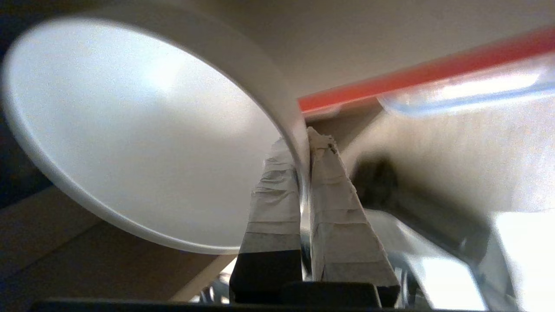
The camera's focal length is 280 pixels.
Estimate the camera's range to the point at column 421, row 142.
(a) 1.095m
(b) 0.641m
b
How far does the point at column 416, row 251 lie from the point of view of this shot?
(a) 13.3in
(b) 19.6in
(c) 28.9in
b
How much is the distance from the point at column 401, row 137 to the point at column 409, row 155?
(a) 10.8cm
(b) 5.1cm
b
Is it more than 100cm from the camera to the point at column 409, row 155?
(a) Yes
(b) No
b
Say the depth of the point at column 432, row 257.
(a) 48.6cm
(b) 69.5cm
a
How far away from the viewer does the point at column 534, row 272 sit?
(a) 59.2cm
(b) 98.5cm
a
